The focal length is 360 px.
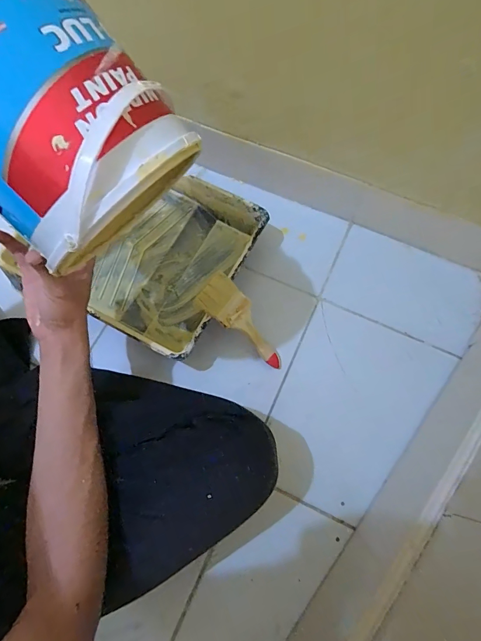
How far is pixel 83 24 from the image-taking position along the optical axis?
0.258 metres

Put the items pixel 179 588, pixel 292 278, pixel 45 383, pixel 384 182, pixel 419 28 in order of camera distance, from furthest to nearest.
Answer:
pixel 292 278 → pixel 384 182 → pixel 179 588 → pixel 419 28 → pixel 45 383

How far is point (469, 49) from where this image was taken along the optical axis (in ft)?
1.398

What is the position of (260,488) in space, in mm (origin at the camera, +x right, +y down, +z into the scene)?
(22, 187, 406)

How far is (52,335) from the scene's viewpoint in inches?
15.53

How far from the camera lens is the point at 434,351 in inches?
22.91

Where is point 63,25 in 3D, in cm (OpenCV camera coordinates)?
(-12.0, -20.1, 24.8)

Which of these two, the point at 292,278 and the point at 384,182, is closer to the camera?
the point at 384,182

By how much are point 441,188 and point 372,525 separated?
480 mm

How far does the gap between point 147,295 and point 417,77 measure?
1.568ft

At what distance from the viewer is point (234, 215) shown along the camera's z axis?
24.39 inches

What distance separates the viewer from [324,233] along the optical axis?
0.665m

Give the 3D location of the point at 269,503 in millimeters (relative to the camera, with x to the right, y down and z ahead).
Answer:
(41, 260, 517)

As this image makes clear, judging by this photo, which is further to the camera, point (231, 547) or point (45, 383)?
point (231, 547)

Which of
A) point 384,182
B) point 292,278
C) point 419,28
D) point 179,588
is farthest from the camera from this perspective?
point 292,278

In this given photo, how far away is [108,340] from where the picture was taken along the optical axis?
0.589 metres

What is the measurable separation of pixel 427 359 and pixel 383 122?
14.18 inches

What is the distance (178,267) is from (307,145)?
28.3cm

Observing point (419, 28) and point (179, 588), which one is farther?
point (179, 588)

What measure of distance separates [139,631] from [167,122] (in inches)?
22.73

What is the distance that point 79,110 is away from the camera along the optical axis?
24.9 centimetres

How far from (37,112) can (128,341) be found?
0.389m

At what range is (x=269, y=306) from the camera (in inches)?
24.72
